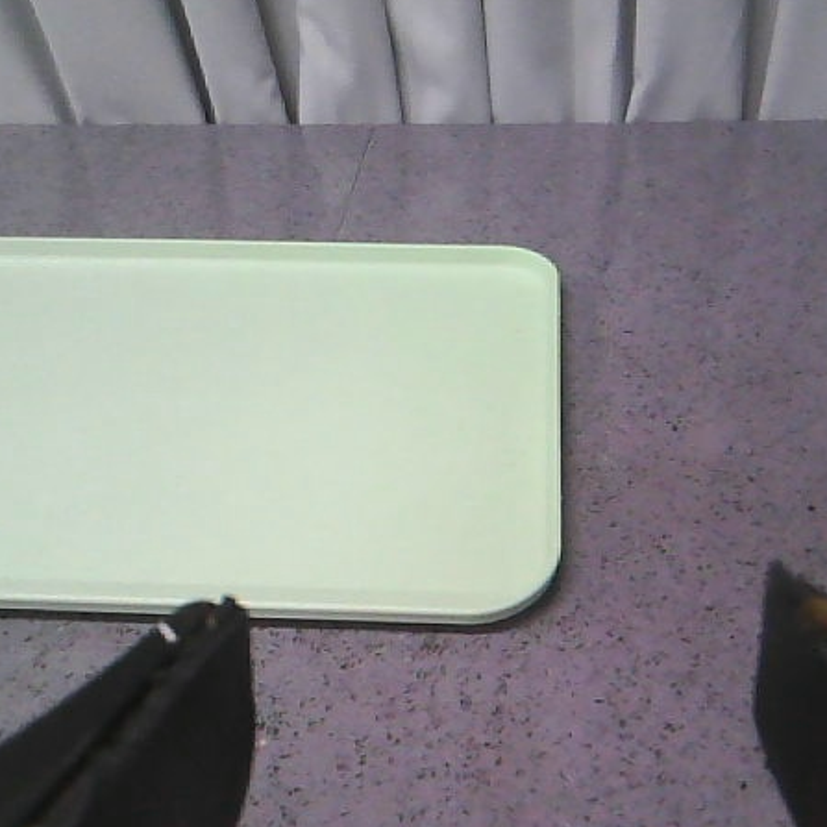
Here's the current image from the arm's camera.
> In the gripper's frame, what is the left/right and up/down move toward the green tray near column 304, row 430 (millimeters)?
Left 86 mm, down 85 mm.
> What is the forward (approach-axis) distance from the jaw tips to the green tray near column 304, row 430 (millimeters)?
290 mm.
